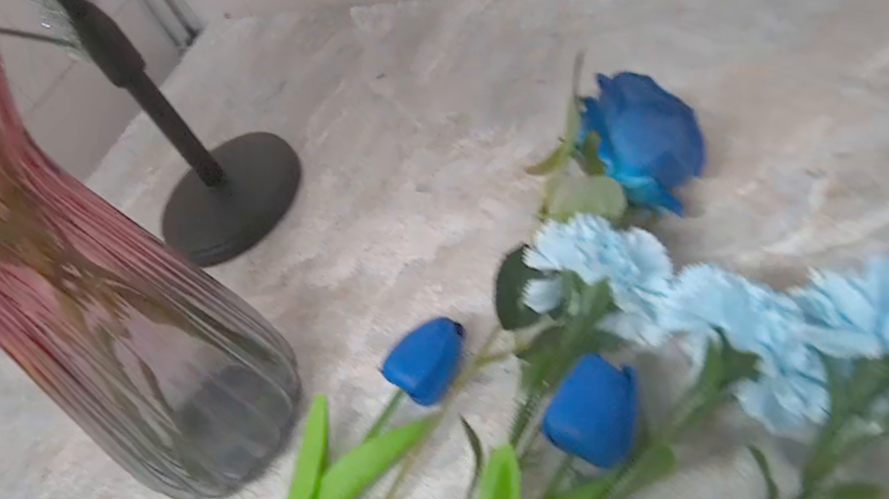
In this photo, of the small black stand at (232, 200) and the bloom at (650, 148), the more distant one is the small black stand.
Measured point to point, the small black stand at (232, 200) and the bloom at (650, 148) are 31.4 cm apart.
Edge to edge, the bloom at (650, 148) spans 6.4 cm.
